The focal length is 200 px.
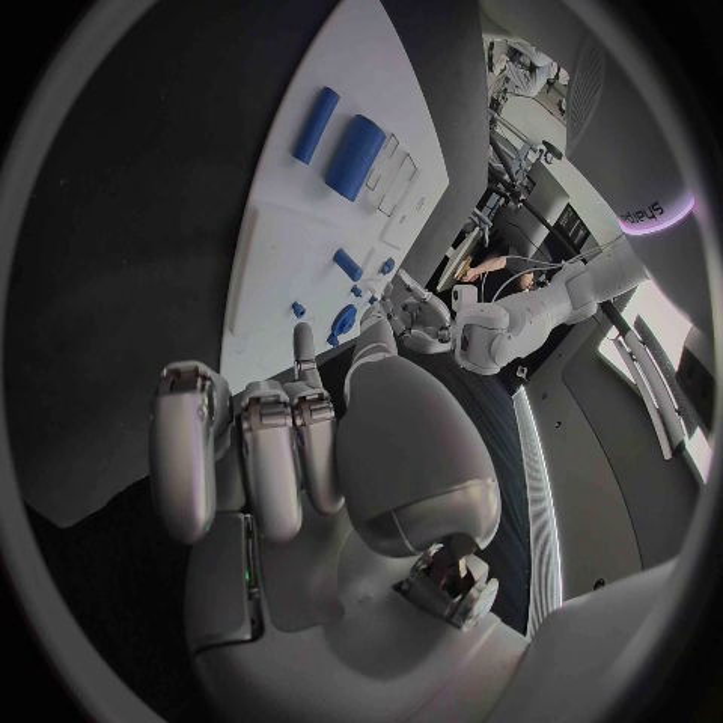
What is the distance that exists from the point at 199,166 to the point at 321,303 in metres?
0.205

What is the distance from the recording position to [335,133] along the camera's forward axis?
5.21 inches

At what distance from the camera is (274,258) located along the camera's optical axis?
16.8cm

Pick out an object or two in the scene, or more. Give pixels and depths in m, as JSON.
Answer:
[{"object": "thick blue cylinder", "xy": [360, 155], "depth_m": 0.138}]

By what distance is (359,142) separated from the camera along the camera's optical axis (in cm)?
13.3

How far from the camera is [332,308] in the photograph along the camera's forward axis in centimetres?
31.8

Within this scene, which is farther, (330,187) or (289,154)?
(330,187)

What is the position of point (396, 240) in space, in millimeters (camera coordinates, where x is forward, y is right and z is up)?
(328, 72, 169)

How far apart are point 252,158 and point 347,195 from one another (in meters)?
0.084

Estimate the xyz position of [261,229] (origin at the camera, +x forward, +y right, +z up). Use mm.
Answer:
(141, -76, 85)

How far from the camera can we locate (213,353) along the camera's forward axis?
198mm

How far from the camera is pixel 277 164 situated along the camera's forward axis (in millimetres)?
123

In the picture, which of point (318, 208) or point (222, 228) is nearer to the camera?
point (222, 228)

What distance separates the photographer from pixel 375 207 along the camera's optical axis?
23.3cm

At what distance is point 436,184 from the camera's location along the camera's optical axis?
299 mm

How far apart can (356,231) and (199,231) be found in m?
0.177

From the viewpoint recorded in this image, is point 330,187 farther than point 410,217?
No

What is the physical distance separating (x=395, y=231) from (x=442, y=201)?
206mm
